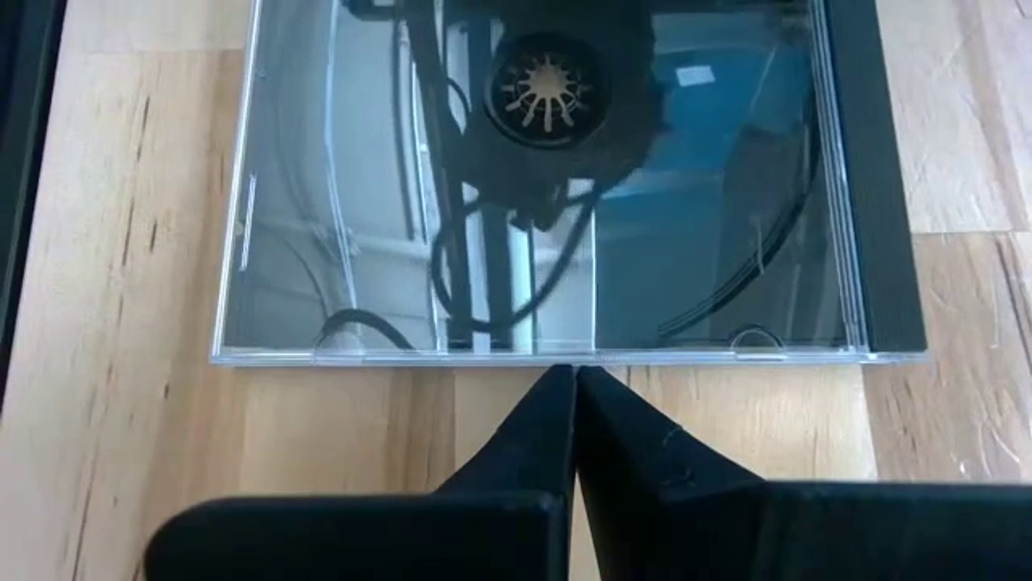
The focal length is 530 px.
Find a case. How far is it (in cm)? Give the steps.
Position in the image: (557, 179)
Endpoints: (234, 182), (900, 182)
Apparent size = 900 - 234 = 666 px
True size ≈ 13.6 cm
Depth = focal length · true size / apparent size = 530 · 13.6 / 666 = 10.8 cm
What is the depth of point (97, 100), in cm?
10.8
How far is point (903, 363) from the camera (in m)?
0.10
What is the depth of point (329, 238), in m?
0.10
